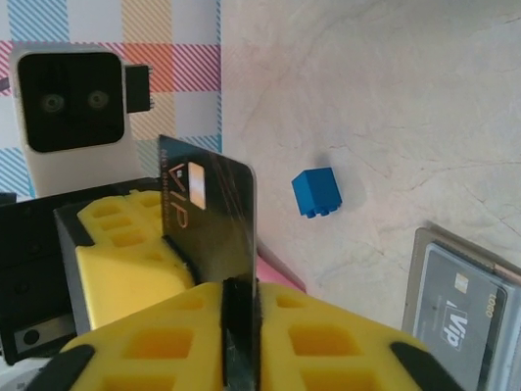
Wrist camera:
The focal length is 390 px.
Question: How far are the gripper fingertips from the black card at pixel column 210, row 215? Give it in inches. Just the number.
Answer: 0.9

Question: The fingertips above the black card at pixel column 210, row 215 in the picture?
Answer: no

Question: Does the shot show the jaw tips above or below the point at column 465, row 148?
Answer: below

